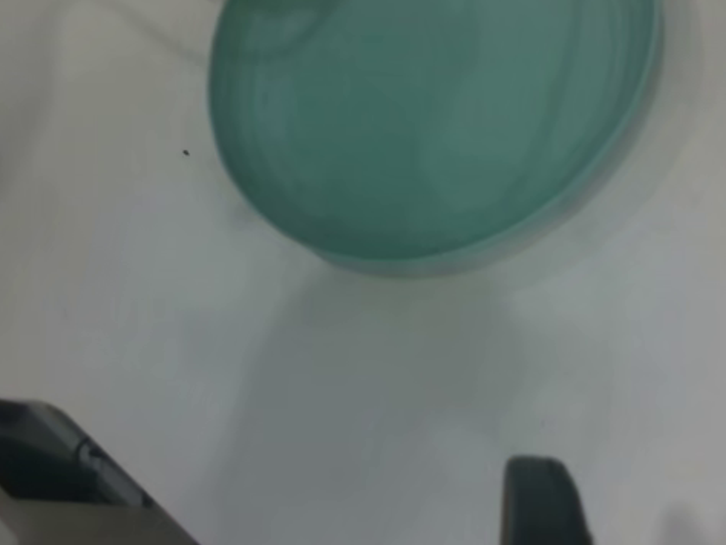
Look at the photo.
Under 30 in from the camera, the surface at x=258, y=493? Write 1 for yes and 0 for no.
1
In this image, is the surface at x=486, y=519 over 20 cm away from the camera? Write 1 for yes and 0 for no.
1
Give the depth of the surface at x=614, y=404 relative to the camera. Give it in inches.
13.9 in
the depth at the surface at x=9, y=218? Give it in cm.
48.7 cm
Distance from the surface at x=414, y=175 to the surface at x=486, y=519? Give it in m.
0.146 m
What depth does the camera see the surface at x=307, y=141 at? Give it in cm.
42.4 cm
